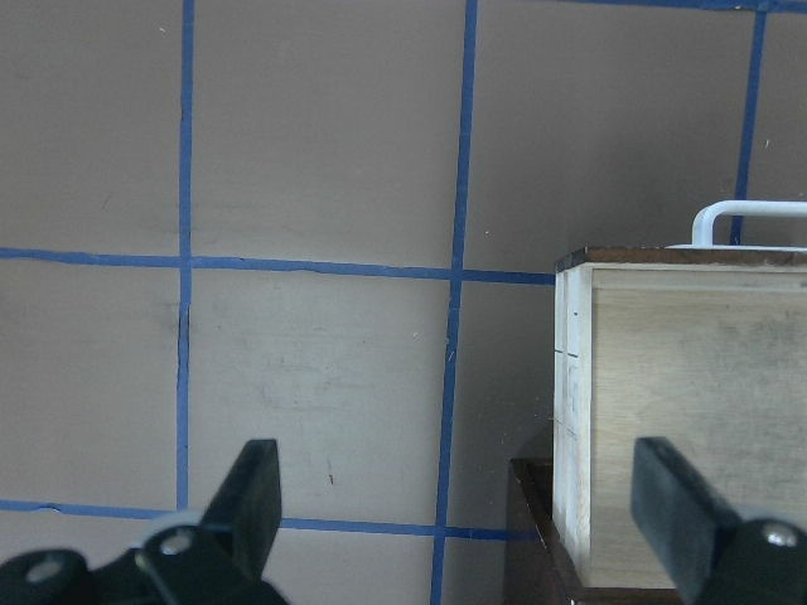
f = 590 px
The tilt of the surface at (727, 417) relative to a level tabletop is 7 deg.
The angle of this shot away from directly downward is 6 deg.
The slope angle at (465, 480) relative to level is 0 deg.
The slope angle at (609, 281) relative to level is 56 deg.
